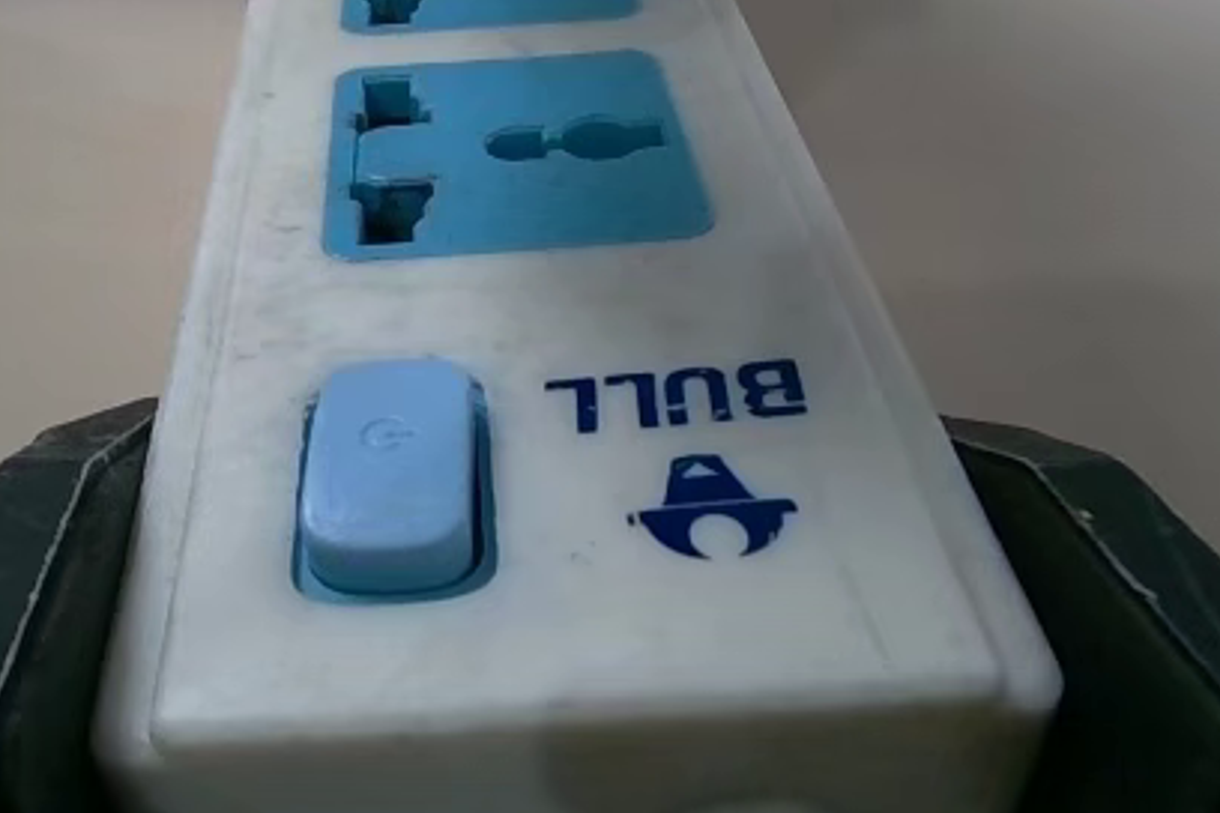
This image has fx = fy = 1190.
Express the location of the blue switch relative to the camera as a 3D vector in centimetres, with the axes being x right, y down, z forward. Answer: (-0.2, 0.7, 7.1)
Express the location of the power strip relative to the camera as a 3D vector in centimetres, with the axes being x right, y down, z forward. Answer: (0.8, 1.6, 6.7)
